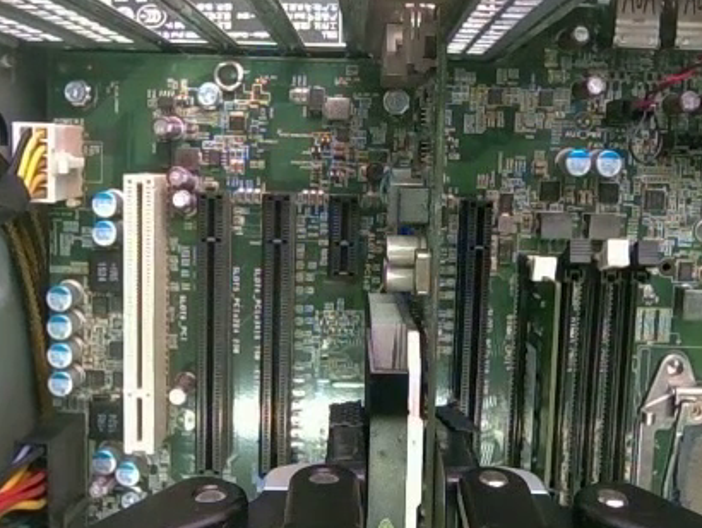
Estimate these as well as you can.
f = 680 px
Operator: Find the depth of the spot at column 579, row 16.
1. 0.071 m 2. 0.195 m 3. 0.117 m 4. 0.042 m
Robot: 2. 0.195 m
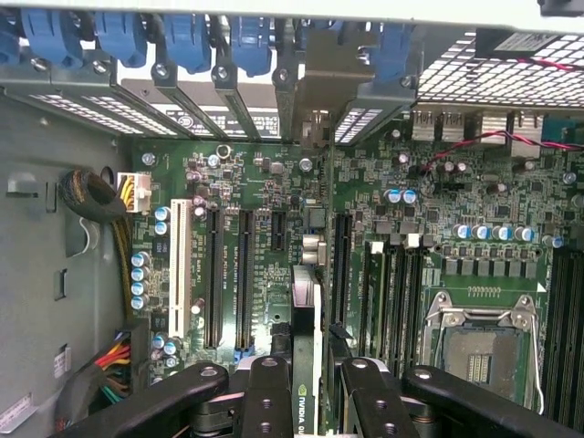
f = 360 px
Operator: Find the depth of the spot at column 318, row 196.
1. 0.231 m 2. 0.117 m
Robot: 1. 0.231 m
